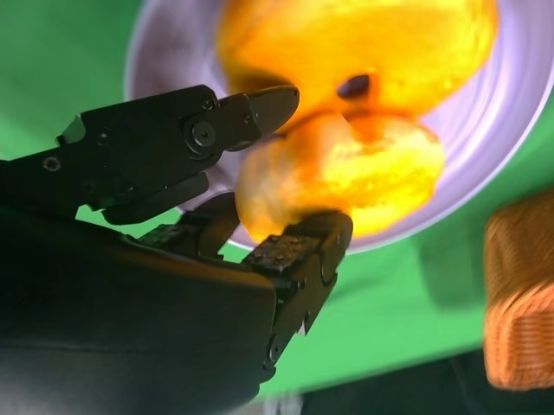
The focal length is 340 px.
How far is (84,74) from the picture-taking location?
0.148m

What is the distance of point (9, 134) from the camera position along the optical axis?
16.5cm

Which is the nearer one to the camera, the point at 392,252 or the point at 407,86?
the point at 407,86

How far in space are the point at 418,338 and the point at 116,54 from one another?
0.397 m

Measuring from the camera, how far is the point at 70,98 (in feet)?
0.509

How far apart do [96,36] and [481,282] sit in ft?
1.126

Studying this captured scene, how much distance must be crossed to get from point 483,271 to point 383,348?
161 millimetres

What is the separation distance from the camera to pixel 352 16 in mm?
114

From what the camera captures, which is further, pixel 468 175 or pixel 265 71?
pixel 468 175

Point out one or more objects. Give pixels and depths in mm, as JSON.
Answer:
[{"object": "plate", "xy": [172, 53], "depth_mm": 127}]

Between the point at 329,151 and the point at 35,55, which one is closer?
the point at 329,151

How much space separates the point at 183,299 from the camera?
61 millimetres

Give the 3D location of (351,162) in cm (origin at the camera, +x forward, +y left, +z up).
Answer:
(12.0, -2.5, 1.6)

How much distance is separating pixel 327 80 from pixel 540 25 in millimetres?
107

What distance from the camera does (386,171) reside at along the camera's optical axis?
12.6 centimetres

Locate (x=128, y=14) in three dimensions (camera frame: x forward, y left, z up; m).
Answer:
(0.133, 0.062, 0.077)

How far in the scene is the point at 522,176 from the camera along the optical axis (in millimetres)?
219

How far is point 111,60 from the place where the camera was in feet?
0.476
